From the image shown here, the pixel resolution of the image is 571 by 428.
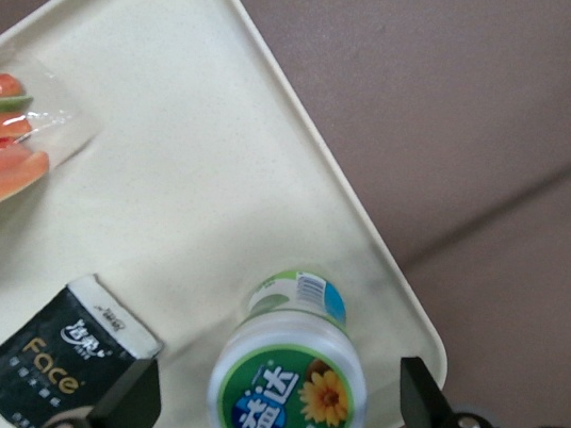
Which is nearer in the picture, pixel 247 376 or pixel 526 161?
pixel 247 376

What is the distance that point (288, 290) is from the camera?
185 mm

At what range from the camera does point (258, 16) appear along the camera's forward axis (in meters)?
0.20

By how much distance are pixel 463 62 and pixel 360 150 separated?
65mm

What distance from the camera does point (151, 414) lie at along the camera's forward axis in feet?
0.44

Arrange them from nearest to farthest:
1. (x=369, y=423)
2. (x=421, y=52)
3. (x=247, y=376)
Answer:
(x=247, y=376)
(x=421, y=52)
(x=369, y=423)

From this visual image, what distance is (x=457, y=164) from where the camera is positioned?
20.1cm

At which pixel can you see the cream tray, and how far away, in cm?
(199, 178), 20.9 cm

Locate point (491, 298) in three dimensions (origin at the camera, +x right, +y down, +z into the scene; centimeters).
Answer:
(10.8, 4.4, 20.8)

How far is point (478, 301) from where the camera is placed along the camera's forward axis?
8.21 inches

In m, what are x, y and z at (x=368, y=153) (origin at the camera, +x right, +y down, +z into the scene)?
(0.041, -0.030, 0.203)

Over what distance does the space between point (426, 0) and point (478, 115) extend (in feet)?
0.20

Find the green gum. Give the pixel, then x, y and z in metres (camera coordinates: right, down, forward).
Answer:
(287, 392), at (0.001, 0.058, 0.133)

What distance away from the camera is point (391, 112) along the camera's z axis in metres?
0.20

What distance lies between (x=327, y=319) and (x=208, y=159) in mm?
104

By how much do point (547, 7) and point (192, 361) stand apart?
25.1 cm

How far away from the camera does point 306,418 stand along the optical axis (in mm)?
134

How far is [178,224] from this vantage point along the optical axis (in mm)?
213
